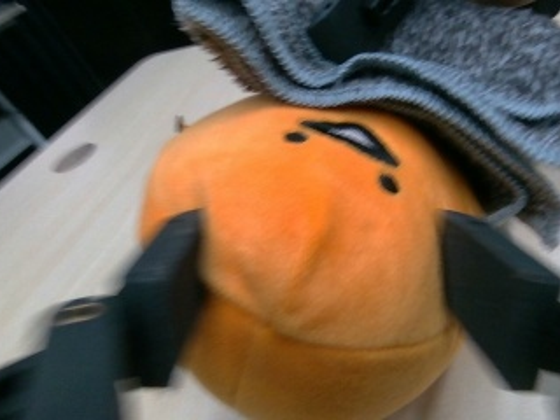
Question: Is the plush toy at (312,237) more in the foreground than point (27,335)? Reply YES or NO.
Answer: YES

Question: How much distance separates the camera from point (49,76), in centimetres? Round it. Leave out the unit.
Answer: 177

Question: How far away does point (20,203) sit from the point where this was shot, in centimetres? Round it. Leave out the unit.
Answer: 38

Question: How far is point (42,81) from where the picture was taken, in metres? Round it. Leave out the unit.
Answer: 1.75

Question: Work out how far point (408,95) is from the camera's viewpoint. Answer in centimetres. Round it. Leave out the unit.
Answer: 10

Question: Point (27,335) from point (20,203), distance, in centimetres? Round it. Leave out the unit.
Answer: 19

